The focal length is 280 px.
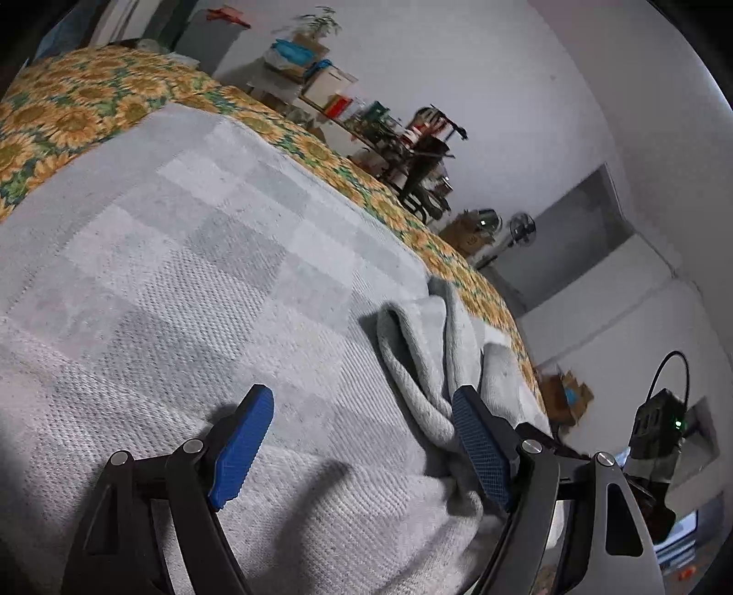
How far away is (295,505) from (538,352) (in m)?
3.633

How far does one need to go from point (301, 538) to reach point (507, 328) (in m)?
0.620

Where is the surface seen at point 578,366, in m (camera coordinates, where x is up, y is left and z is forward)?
(-0.623, -2.460, 2.491)

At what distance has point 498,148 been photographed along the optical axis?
2.137 m

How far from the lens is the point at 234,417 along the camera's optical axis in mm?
89

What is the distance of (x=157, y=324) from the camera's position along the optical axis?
114 mm

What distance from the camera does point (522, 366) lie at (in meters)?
0.533

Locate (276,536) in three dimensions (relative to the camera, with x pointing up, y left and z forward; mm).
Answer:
(-105, 41, 96)

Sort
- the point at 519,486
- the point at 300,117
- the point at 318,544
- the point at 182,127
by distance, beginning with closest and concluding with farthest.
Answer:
the point at 519,486 → the point at 318,544 → the point at 182,127 → the point at 300,117

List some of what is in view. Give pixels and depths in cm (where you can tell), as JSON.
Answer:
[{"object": "sunflower-print cover", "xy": [69, 110]}, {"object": "pale grey checked knit garment", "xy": [197, 275], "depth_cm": 14.4}, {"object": "cable", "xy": [687, 378]}]

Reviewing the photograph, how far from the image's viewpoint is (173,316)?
0.122 metres

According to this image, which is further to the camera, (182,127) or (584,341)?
(584,341)

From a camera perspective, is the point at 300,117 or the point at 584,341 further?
the point at 584,341

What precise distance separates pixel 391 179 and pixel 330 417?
2.099 meters

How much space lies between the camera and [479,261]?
9.926 ft

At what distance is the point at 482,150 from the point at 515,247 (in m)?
1.307

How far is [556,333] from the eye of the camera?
9.400 feet

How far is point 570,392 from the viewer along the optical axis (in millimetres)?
2329
